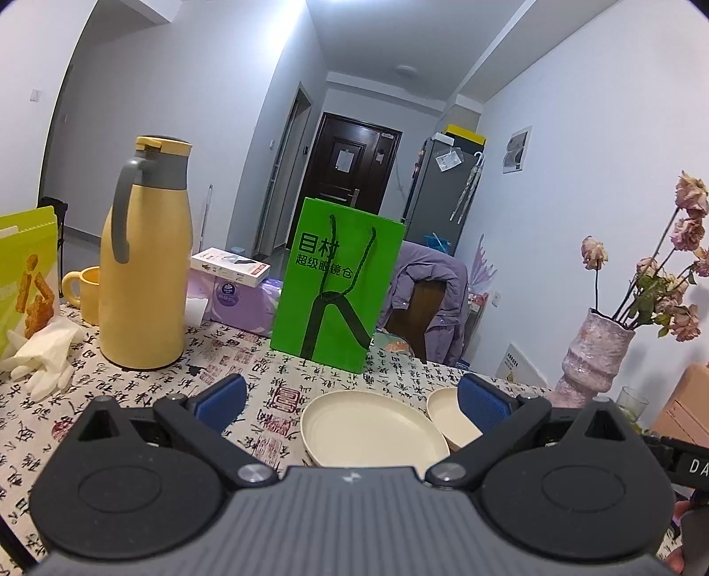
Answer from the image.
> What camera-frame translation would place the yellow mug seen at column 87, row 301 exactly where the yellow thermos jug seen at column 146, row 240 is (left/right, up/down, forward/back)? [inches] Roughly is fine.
8 inches to the right, 3 inches up, 3 inches back.
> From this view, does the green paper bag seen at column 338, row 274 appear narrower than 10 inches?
Yes.
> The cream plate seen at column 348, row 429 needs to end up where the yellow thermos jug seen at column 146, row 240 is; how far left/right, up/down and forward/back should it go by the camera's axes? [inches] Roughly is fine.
10 inches to the left, 10 inches up, 3 inches back.
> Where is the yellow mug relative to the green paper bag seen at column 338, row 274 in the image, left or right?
Left.
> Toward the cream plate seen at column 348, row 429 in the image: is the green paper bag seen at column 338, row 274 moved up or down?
Down.
